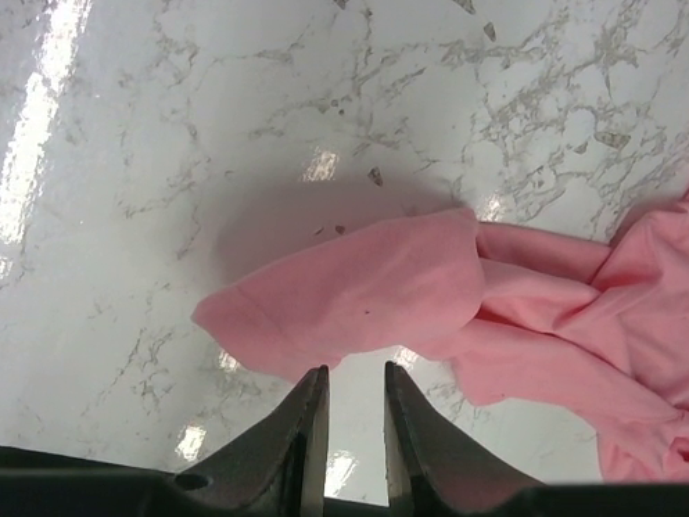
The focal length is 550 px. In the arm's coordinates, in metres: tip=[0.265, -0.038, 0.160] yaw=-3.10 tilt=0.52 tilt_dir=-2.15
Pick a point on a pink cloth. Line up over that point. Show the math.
Pink cloth: at (659, 334)
Spot straight below the gripper: (264, 220)
Error right in the image ≈ 0.290 m
Error up in the image ≈ -0.118 m
Image right, in the arm's axes = (cos(yaw), sin(yaw)) = (cos(-3.10), sin(-3.10)) = (-0.999, -0.042)
Image up, in the arm's axes = (-sin(yaw), cos(yaw)) = (0.042, -0.999)
Move = error right · image right + error up · image up = 0.290 · (-0.999, -0.042) + (-0.118) · (0.042, -0.999) = (-0.295, 0.106) m
Goal = tip + move = (0.265, -0.038) + (-0.295, 0.106) = (-0.030, 0.068) m
Length of the move = √((-0.295)² + 0.106²) = 0.313 m
Lined up before moving (within 0.02 m)? 0.313 ≥ 0.02, so no
